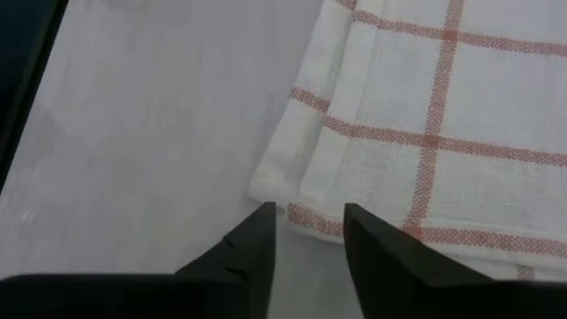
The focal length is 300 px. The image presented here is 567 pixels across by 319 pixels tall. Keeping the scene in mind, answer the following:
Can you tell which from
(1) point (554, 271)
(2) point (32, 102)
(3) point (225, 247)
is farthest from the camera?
(2) point (32, 102)

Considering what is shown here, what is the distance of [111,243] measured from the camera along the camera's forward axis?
0.134 meters

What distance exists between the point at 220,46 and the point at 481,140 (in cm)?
13.5

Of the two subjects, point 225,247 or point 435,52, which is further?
point 435,52

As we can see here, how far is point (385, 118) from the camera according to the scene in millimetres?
140

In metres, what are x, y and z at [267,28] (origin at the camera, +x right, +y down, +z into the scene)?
(-0.008, -0.068, 0.155)

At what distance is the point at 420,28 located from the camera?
14.9 cm

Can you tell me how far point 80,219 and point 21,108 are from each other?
69mm

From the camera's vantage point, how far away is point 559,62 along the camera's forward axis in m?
0.141

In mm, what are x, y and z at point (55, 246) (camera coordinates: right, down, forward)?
(-106, 40, 135)

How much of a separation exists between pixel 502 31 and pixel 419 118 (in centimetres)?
6.4

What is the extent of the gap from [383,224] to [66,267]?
0.139 meters

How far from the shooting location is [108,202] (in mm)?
138

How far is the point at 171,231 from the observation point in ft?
0.438

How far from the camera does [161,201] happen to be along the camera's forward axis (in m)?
0.137

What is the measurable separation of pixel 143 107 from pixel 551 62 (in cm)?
20.0

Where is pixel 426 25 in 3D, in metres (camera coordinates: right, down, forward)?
(0.072, -0.068, 0.150)

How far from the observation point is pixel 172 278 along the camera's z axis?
1.39 inches

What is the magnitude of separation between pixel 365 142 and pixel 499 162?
0.199ft

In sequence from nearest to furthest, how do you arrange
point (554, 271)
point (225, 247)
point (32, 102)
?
point (225, 247), point (554, 271), point (32, 102)

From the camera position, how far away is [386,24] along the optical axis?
151mm

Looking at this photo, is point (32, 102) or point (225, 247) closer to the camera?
point (225, 247)
